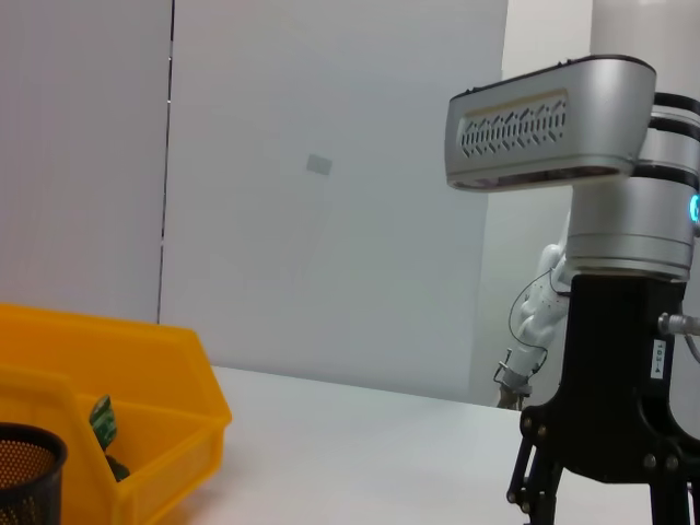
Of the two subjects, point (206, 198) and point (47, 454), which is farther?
point (206, 198)

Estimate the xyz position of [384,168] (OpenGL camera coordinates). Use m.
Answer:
(0.049, 0.115, -0.790)

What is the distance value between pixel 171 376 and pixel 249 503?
4.31 inches

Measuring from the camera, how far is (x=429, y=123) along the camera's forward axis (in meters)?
0.774

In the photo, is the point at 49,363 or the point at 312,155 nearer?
the point at 49,363

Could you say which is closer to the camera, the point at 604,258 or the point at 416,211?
the point at 604,258

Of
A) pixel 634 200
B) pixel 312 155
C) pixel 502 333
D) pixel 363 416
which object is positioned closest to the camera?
pixel 634 200

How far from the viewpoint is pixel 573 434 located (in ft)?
1.015

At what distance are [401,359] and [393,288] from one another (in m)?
0.088

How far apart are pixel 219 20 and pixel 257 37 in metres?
0.052

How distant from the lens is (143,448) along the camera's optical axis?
1.624ft

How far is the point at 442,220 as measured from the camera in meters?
0.783

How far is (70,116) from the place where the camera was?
66.1 cm

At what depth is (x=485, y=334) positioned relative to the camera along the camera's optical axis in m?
2.689

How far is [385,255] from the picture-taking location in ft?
2.629

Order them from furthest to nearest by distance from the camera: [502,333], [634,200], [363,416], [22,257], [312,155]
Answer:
1. [502,333]
2. [312,155]
3. [363,416]
4. [22,257]
5. [634,200]

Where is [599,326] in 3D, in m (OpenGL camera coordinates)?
(0.115, -0.027, -0.299)

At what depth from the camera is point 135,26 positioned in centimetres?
75.1

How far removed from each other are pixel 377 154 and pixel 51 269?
1.238ft

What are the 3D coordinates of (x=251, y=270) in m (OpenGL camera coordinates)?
(-0.116, -0.007, -0.838)

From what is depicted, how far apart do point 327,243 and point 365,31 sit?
0.252m

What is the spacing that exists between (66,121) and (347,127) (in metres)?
0.309

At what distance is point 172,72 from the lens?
2.712 feet
